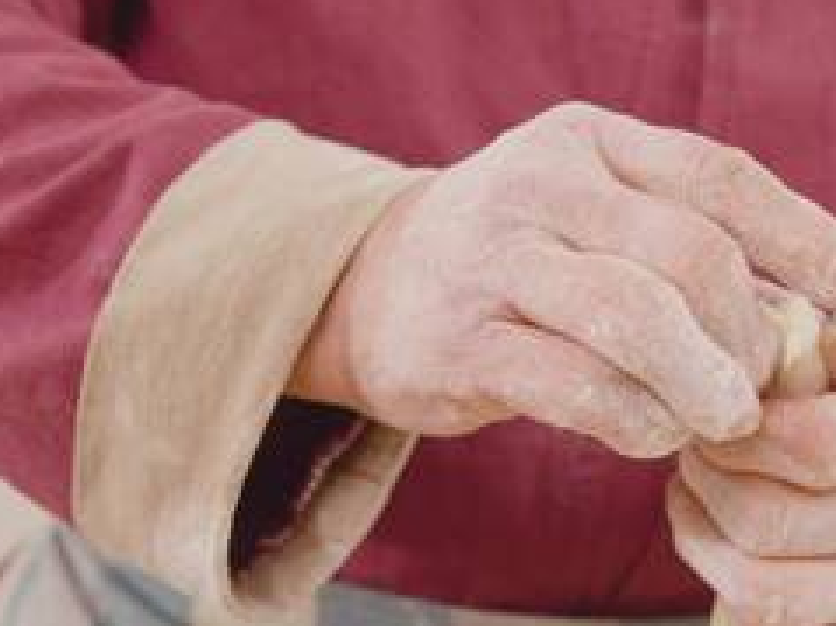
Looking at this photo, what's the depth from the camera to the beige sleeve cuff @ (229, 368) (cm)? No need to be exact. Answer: Close to 88 centimeters.
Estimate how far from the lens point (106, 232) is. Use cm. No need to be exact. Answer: Maybe 90 centimeters.
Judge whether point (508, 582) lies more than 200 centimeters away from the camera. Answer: No
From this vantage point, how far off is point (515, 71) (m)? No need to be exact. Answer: 1.06 meters or so.
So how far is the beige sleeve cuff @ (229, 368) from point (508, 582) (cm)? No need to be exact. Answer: 23 centimeters
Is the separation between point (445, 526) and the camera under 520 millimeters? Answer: No
